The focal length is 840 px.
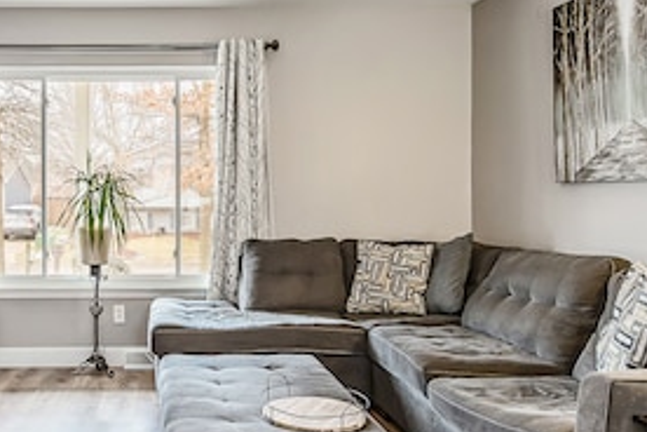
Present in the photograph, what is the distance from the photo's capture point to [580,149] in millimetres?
4362

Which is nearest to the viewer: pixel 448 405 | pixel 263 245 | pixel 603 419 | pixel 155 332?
pixel 603 419

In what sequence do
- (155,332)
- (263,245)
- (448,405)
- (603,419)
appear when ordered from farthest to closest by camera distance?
1. (263,245)
2. (155,332)
3. (448,405)
4. (603,419)

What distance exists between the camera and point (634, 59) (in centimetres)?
387

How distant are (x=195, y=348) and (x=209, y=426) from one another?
1.72 meters

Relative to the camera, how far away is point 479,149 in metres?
5.87

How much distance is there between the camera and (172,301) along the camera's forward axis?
5246 mm

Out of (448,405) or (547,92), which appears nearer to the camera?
(448,405)

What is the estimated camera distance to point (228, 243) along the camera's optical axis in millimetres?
5543

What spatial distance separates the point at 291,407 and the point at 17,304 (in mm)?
3344

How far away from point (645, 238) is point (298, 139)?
2.55 m

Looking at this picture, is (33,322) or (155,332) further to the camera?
(33,322)

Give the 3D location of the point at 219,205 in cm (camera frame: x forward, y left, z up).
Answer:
(553, 70, 7)

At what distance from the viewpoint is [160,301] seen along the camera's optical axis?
525cm

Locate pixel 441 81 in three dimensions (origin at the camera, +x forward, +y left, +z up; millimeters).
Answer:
(5967, -795, 927)

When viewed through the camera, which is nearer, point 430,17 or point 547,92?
point 547,92

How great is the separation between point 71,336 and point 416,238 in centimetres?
248

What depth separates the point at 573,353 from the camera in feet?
12.1

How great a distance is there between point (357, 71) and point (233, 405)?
3340mm

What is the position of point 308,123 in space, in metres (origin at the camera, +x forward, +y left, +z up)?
(5.81, 0.12, 0.63)

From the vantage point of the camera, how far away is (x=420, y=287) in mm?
5162

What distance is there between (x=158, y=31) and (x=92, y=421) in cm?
272

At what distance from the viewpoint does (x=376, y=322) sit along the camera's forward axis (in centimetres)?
483
